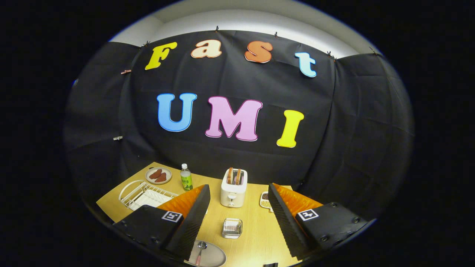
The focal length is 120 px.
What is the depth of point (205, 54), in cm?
62.6
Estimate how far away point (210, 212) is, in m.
0.485
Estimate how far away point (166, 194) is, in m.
0.523
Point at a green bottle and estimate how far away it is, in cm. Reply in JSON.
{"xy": [186, 178], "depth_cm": 56.9}
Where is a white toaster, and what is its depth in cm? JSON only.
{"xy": [233, 189], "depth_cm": 50.8}
